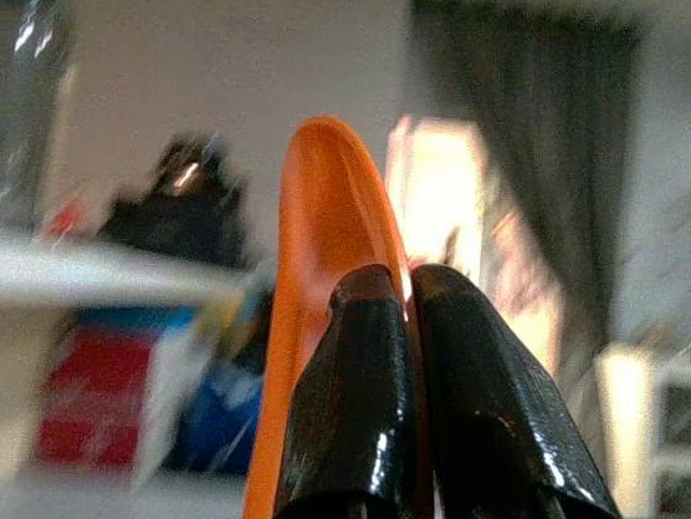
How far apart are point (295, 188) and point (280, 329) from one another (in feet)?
0.183

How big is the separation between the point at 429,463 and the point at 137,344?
854 mm

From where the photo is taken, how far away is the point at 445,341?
69mm

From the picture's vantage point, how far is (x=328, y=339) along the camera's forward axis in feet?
0.234

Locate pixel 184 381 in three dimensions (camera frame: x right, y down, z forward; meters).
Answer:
(-0.313, 0.237, 0.996)

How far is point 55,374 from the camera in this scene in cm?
83.6

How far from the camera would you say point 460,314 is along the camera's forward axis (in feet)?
0.235

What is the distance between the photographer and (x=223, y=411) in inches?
34.42

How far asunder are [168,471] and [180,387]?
0.507 feet

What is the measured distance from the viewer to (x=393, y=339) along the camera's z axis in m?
0.068

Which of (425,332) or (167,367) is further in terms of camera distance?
(167,367)

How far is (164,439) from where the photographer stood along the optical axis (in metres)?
0.920

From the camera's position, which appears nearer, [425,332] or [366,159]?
[425,332]

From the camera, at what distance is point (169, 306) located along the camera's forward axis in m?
0.929

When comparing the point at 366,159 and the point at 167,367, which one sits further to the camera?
the point at 167,367

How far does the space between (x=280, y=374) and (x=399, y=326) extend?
0.135 metres

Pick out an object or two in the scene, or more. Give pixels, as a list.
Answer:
- orange plate (328, 275)

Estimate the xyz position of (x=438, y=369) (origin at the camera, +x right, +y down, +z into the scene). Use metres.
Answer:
(0.012, 0.015, 0.067)
